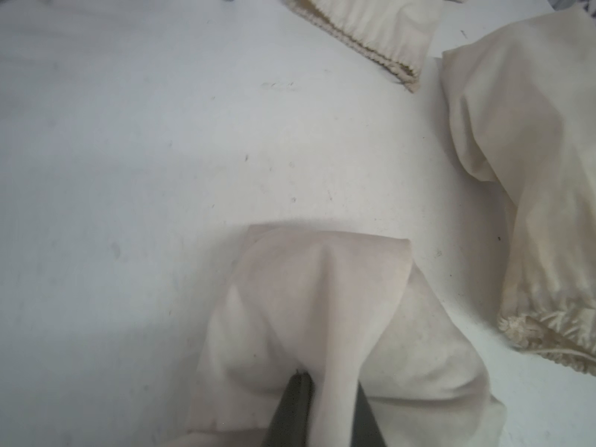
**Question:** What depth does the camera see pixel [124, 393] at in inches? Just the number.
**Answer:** 4.8

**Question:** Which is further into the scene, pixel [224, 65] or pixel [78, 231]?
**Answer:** pixel [224, 65]

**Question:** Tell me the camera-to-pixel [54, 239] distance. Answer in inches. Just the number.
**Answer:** 5.5

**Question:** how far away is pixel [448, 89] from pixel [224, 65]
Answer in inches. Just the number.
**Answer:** 8.6

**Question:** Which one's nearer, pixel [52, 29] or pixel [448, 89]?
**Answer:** pixel [52, 29]

